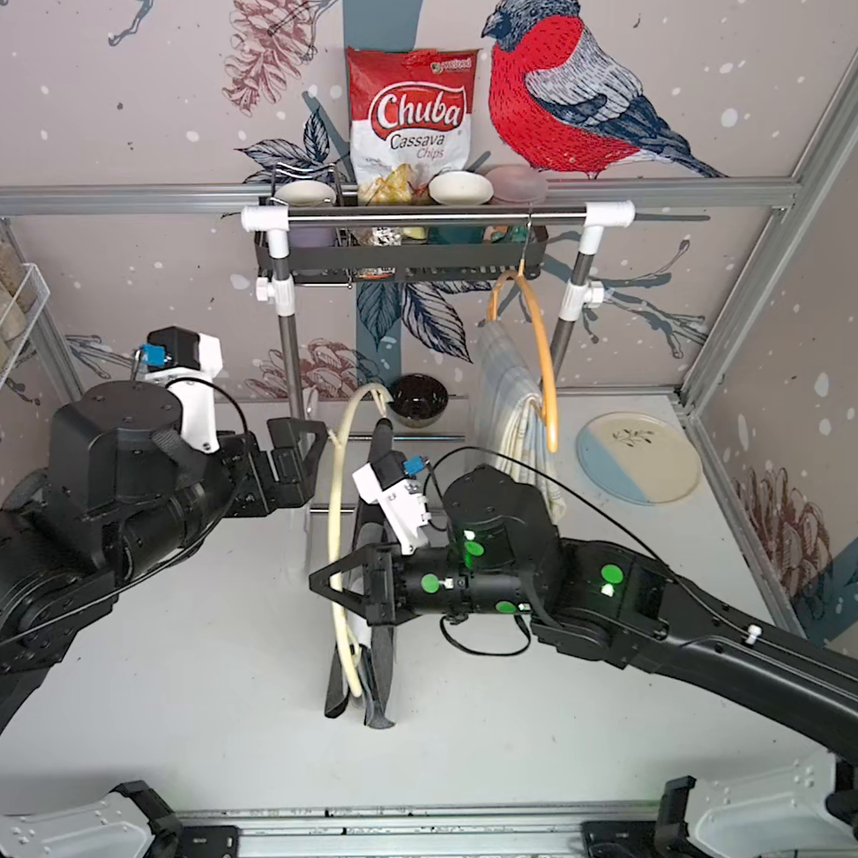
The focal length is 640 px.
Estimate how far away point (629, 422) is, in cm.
118.7
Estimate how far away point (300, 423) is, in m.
0.492
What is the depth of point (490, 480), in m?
0.481
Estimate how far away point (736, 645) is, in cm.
43.6
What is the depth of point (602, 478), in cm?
110.2
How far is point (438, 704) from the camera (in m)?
0.866
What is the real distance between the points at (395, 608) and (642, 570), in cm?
18.9
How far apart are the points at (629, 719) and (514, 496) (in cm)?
56.6
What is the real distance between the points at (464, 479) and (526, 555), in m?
0.073
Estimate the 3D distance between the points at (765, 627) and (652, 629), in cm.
8.5
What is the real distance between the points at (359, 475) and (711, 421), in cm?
97.3
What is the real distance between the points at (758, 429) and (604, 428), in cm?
24.6
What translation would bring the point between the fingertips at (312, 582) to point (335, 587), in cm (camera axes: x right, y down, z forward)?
2.2, 0.3, -0.9
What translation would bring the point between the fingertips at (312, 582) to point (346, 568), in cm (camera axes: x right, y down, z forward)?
3.2, -1.8, -2.9
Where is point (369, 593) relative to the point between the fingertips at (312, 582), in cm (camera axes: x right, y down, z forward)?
5.2, 0.0, -4.8
